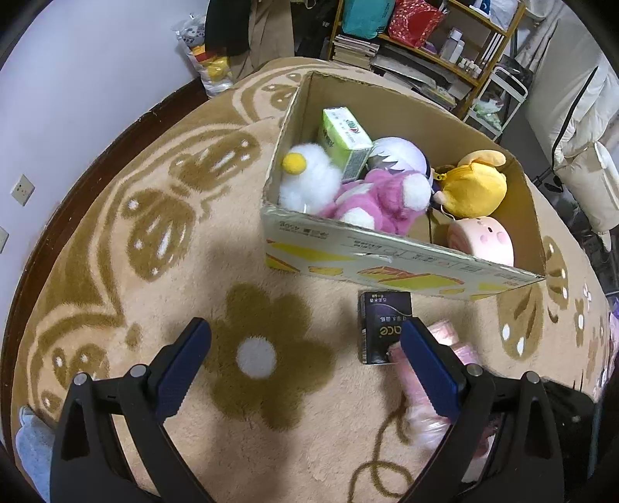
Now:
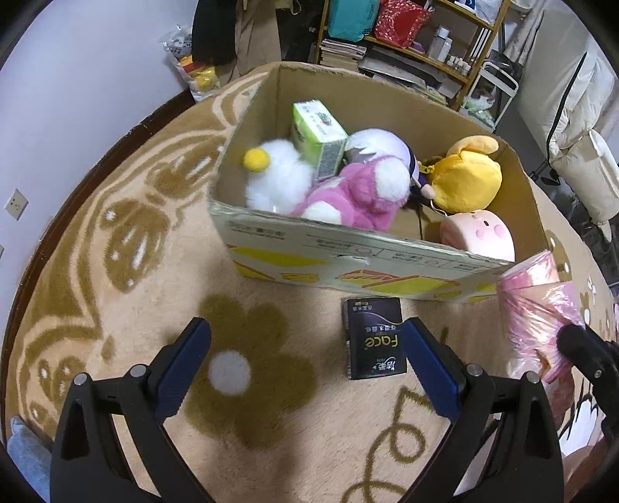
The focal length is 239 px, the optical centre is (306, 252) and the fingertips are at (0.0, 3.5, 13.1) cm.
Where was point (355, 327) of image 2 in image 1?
[371, 317]
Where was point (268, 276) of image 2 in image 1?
[296, 268]
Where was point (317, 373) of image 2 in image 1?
[334, 358]
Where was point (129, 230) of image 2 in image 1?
[152, 219]
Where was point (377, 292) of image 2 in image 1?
[390, 286]
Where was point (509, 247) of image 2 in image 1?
[509, 252]
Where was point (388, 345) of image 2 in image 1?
[399, 334]
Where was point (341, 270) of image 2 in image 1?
[365, 266]
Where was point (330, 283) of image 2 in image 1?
[350, 277]
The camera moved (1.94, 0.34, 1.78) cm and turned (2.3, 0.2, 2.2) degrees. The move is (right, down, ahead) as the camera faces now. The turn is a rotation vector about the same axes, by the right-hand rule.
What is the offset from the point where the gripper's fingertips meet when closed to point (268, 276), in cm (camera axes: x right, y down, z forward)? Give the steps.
In image 1: (296, 268)
Lens distortion: small
Without the rotation = (296, 268) rotated by (-2.3, -0.2, -2.2) degrees = (296, 278)
Shift in x = 296 - 268 = 28 px
Pixels from centre = 296 - 306 = -10 px
Depth = (focal length × move right - pixels from centre × move ahead) / shift = (239 × 1.94 - (-10) × 1.78) / 28 = (463.66 - (-17.8)) / 28 = 481.46 / 28 = 17.2 cm
Right of the camera = (x - centre x) × depth / focal length = (268 - 306) × 17.2 / 239 = -2.7 cm
Down from the camera = (y - centre y) × depth / focal length = (276 - 252) × 17.2 / 239 = 1.7 cm
Offset = (right, down, depth) - fingertips = (-2.7, 1.7, 17.2) - (0.0, 3.5, 13.1) = (-2.7, -1.8, 4.1) cm
Would closing now pinch that exact spot? no
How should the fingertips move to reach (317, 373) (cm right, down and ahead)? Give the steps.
In image 1: (334, 358)
Lens distortion: too large to triangulate
Depth by eye ≈ 16.5 cm
Right of the camera ≈ 0.8 cm
Down from the camera ≈ 9.2 cm
Offset = (right, down, depth) - fingertips = (0.8, 9.2, 16.5) - (0.0, 3.5, 13.1) = (0.8, 5.7, 3.4) cm
Would closing now pinch that exact spot? no
